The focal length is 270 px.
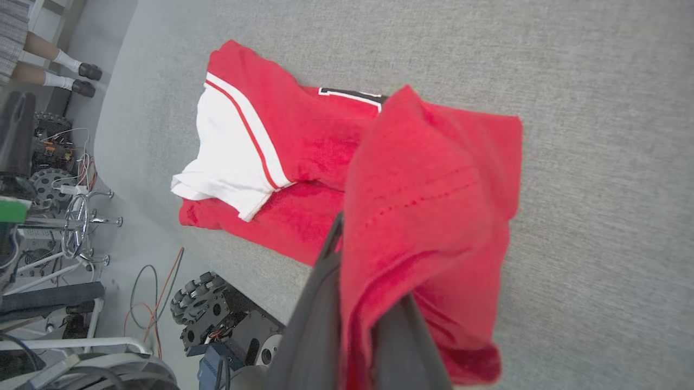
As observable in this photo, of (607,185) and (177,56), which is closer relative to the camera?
(607,185)

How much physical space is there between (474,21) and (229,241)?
0.915 feet

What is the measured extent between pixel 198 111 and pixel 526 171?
0.275 metres

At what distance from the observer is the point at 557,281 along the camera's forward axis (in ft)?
0.445

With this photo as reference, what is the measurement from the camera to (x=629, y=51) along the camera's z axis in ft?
0.418

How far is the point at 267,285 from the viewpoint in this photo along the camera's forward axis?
0.246 metres

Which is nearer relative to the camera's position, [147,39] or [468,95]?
[468,95]

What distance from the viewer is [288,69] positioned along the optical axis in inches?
9.36

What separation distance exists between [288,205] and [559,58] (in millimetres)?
198

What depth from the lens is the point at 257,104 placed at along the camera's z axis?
221 millimetres

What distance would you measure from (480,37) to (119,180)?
0.541m

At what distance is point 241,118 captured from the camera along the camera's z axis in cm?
22.7

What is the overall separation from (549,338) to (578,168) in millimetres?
91

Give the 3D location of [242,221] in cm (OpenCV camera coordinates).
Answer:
(-9.1, 2.4, 23.7)

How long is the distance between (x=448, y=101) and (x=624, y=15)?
9.7cm

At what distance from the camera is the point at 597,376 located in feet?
0.411

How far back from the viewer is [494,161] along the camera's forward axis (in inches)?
5.66

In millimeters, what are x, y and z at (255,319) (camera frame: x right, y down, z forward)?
(-180, 254, 533)

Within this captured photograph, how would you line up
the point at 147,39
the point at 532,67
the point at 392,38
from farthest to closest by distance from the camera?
1. the point at 147,39
2. the point at 392,38
3. the point at 532,67

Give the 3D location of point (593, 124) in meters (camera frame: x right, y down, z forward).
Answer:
(0.127, -0.035, 0.132)

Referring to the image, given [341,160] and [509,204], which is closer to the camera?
[509,204]

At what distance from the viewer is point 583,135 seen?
0.439ft

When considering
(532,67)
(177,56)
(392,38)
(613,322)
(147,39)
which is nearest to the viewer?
(613,322)
